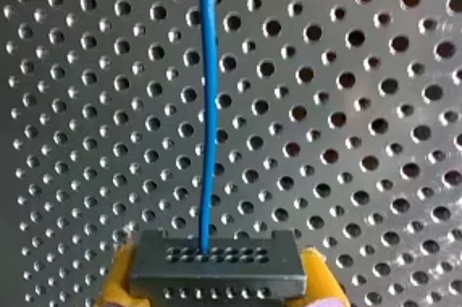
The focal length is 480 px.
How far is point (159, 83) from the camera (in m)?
0.27
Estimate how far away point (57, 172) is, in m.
0.31
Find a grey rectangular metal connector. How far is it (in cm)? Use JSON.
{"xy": [243, 278], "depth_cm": 11.3}
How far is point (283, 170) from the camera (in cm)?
26.8
